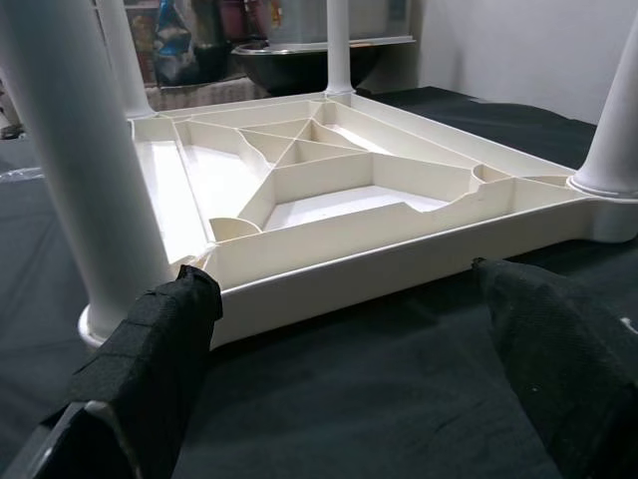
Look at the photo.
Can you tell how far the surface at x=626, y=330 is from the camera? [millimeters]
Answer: 65 millimeters
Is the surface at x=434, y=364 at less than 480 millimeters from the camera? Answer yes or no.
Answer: yes
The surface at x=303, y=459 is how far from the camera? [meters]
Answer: 0.157 meters
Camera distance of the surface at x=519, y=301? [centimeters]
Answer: 8.5 centimeters
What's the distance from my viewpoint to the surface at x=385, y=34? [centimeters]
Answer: 83.1 centimeters
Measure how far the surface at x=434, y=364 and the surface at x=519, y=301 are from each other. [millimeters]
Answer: 117 millimeters
